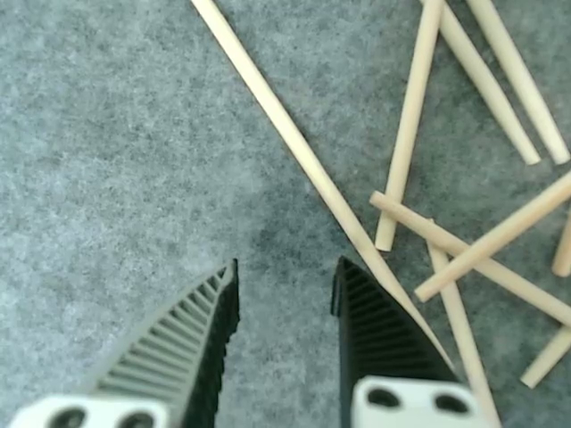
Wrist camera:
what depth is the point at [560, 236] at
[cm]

13.8 cm

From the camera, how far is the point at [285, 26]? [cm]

13.3 cm

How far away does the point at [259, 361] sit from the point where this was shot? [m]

0.146 m

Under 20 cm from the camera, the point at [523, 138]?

Yes

